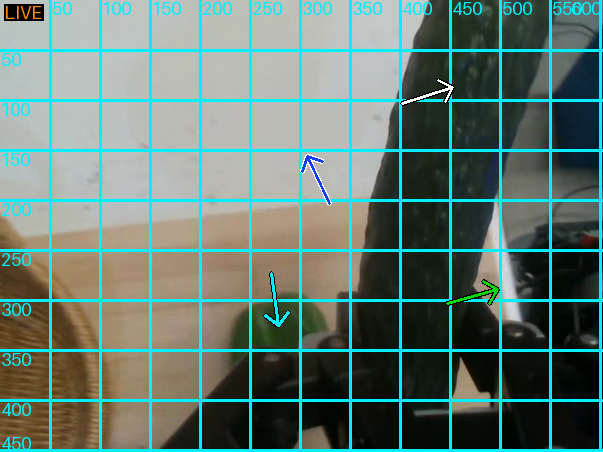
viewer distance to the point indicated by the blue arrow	461 millimetres
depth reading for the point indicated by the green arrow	422 millimetres
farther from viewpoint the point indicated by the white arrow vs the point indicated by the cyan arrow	The point indicated by the cyan arrow
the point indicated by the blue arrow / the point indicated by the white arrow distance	324 millimetres
